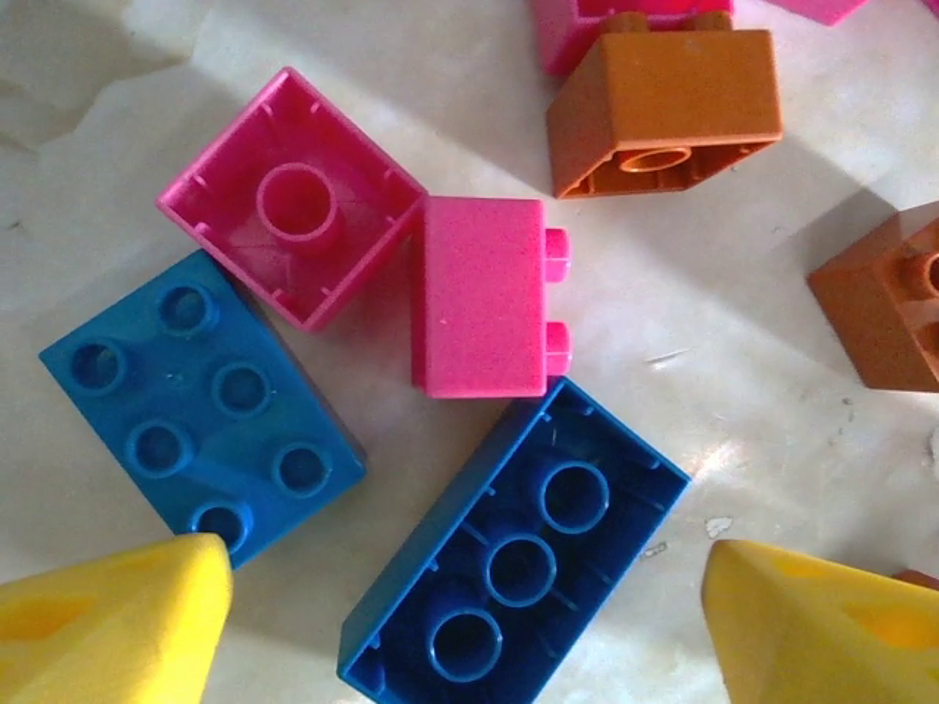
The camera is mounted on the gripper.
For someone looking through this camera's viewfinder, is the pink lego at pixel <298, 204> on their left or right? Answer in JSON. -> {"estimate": "left"}
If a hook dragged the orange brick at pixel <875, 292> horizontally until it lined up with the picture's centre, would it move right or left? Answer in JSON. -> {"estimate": "left"}
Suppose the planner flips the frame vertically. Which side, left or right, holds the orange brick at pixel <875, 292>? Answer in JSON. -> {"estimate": "right"}
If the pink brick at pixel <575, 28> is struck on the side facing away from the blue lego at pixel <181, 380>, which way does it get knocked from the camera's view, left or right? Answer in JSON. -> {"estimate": "left"}
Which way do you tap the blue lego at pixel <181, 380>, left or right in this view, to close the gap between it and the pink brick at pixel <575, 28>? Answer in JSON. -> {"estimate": "right"}
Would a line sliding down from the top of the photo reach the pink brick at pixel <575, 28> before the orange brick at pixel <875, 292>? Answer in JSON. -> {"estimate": "yes"}
